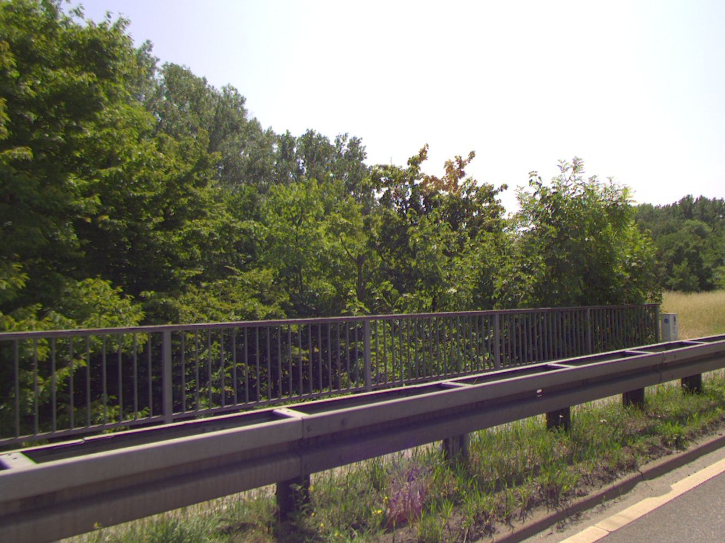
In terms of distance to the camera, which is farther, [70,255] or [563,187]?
[563,187]

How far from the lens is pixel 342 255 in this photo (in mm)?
15186

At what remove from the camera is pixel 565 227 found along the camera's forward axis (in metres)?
10.1

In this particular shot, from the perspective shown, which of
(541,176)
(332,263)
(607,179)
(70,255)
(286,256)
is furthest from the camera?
(332,263)

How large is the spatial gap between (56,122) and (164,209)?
4.92m

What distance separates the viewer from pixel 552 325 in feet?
31.8

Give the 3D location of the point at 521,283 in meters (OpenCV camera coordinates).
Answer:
(3.28, 0.24, 11.76)

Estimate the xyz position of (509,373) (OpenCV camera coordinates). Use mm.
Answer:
(2607, 1748, 10117)

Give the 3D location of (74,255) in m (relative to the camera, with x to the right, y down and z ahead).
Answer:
(-5.03, -0.28, 10.31)

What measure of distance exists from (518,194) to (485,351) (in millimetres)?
3719

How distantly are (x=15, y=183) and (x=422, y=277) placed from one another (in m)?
6.25

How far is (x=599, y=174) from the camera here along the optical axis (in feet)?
36.7

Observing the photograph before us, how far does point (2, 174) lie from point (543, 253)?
866cm

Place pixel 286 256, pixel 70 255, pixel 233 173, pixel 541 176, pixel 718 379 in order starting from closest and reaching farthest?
pixel 718 379 → pixel 70 255 → pixel 541 176 → pixel 286 256 → pixel 233 173

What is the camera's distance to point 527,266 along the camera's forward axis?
36.5 feet

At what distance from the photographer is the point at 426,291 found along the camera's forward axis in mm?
10117

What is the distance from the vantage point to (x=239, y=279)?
584 inches

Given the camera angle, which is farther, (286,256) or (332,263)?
(332,263)

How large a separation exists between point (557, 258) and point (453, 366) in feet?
10.2

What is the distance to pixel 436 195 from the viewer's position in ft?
51.4

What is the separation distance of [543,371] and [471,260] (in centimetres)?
277

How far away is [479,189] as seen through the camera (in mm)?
14853

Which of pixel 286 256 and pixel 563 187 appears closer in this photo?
pixel 563 187
